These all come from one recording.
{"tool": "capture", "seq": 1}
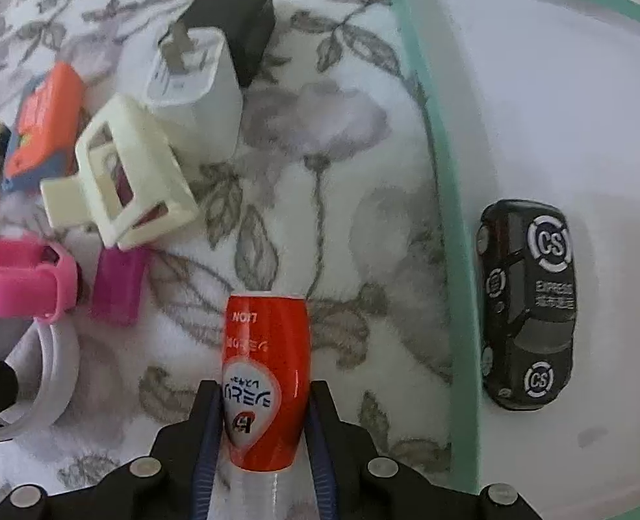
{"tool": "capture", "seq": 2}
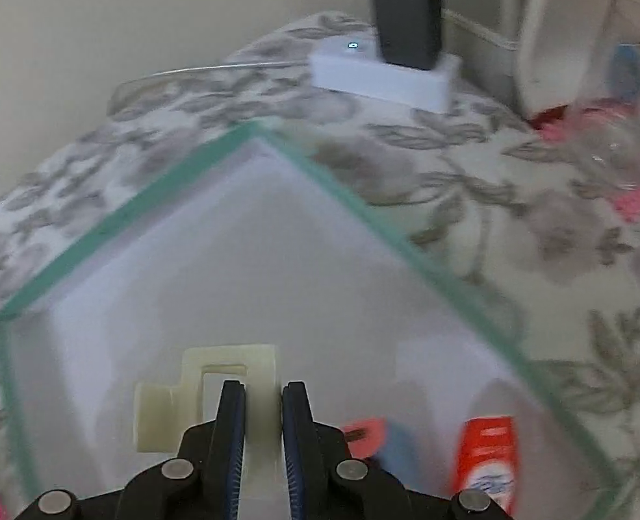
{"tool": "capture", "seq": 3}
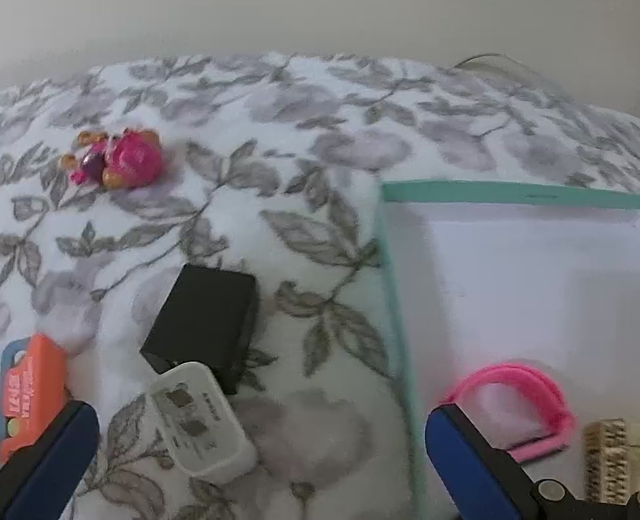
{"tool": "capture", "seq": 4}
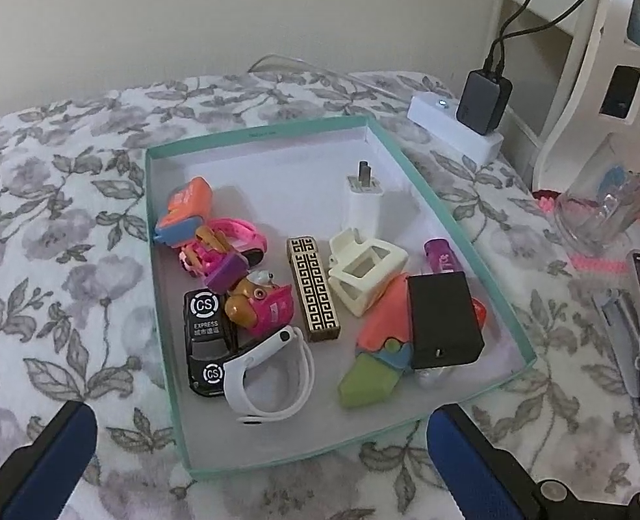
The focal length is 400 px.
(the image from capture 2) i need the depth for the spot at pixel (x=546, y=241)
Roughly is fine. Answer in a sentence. The camera's distance to the spot at pixel (x=546, y=241) comes out to 8 inches.
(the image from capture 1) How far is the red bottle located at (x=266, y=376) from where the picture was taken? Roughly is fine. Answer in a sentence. The image puts the red bottle located at (x=266, y=376) at a depth of 4 inches.
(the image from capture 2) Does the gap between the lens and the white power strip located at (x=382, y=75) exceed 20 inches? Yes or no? No
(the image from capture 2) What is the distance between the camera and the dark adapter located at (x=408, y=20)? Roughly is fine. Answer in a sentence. Relative to the camera, the dark adapter located at (x=408, y=20) sits at a depth of 9 inches.
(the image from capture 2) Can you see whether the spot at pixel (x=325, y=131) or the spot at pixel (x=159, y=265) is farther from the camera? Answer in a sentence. Of the spot at pixel (x=325, y=131) and the spot at pixel (x=159, y=265), the one sitting further away is the spot at pixel (x=325, y=131).
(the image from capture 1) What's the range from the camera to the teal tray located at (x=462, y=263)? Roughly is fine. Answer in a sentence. The distance between the lens and the teal tray located at (x=462, y=263) is 5 inches.
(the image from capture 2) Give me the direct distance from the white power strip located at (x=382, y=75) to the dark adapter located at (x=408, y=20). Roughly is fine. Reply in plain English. Straight-line distance, the white power strip located at (x=382, y=75) to the dark adapter located at (x=408, y=20): 2 inches.
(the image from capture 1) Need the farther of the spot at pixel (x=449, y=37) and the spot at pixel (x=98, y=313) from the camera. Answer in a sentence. Of the spot at pixel (x=449, y=37) and the spot at pixel (x=98, y=313), the camera is farther from the spot at pixel (x=449, y=37).
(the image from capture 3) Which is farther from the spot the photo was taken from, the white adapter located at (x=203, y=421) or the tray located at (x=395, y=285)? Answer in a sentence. Comparing the white adapter located at (x=203, y=421) with the tray located at (x=395, y=285), the object at greater depth is the tray.
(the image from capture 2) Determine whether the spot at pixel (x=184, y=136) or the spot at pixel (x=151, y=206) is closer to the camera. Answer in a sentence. From the camera's viewpoint, the closer of the spot at pixel (x=184, y=136) and the spot at pixel (x=151, y=206) is the spot at pixel (x=151, y=206).
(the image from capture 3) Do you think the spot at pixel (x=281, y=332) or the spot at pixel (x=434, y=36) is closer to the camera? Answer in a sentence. The spot at pixel (x=281, y=332) and the spot at pixel (x=434, y=36) differ in depth, and the closer of them is the spot at pixel (x=281, y=332).
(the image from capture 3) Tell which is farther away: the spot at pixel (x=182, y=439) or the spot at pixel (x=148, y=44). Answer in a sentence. Of the pair the spot at pixel (x=182, y=439) and the spot at pixel (x=148, y=44), the one farther out is the spot at pixel (x=148, y=44).
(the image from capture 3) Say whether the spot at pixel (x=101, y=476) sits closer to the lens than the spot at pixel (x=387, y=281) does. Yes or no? Yes
